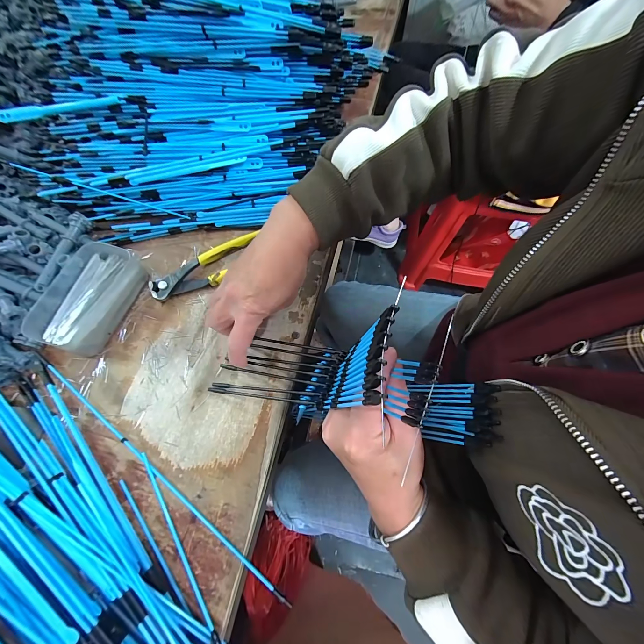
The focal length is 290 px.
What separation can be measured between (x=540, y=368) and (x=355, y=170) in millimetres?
189

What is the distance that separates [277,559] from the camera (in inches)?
18.24

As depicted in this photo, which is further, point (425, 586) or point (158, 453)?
point (158, 453)

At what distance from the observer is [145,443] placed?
0.27m

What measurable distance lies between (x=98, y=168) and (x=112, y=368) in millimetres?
261

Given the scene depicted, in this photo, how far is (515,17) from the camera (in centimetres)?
50.7

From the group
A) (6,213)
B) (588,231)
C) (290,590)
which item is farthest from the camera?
(290,590)

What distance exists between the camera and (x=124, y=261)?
1.065ft

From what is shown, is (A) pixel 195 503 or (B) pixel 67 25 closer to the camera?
(A) pixel 195 503

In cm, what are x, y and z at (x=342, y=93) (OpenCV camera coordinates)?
(3.2, -35.1, 43.9)

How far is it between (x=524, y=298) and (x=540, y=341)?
2.9 cm

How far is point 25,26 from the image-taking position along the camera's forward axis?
0.47m

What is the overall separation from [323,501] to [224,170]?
0.44m

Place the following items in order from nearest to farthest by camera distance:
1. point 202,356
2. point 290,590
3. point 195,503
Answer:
1. point 195,503
2. point 202,356
3. point 290,590

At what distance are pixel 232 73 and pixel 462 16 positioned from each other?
0.92m

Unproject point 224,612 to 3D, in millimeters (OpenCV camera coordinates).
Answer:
(-75, 223, 219)

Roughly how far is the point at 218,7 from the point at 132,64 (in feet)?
0.43

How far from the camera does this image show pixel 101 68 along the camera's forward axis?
366mm

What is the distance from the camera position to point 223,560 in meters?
0.23

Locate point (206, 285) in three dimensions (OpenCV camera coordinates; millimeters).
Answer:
(-134, -42, 332)

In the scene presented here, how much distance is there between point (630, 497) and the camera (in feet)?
0.37

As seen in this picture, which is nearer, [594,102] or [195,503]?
[594,102]

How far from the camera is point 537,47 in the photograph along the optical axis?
19.5cm
